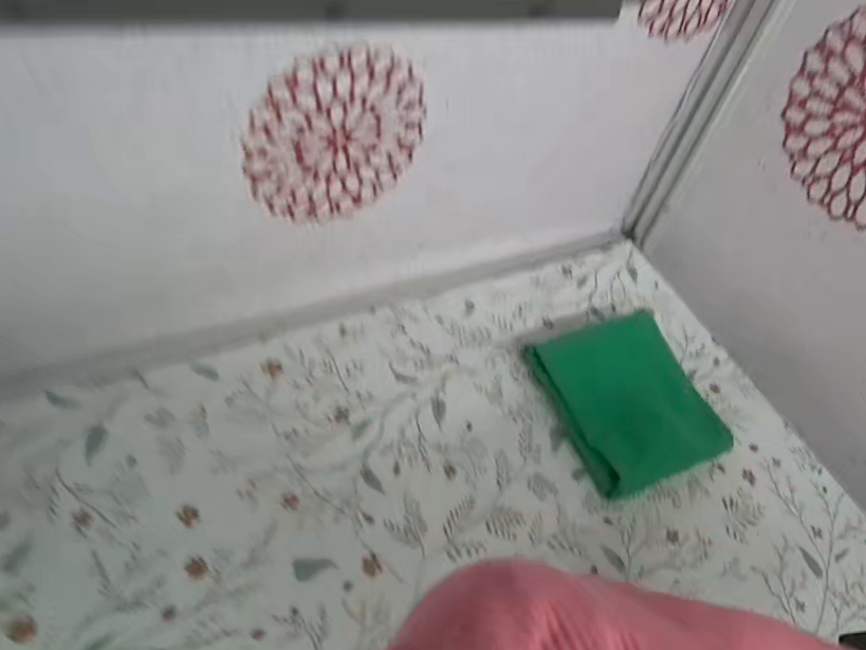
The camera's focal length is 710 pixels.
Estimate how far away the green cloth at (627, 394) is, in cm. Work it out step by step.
Physical size ≈ 15.9 cm
Opposite edges: (591, 327), (671, 475)
Size in the image = √((671 − 591)² + (475 − 327)²) = 168 px
Depth = focal length × physical size ÷ size in the image = 710 × 15.9 ÷ 168 = 67.2 cm
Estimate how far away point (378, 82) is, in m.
0.578
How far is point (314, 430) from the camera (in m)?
0.618
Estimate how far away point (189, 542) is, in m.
0.525
